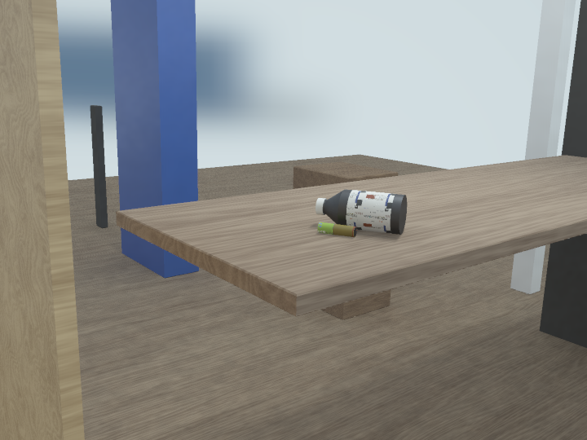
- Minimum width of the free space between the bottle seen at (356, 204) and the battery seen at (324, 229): 1.6 cm
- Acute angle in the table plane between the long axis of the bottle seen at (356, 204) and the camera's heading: 70 deg
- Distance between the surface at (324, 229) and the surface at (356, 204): 7.0 cm
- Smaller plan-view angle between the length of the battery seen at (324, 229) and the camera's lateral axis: 24 deg
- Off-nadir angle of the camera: 76 deg
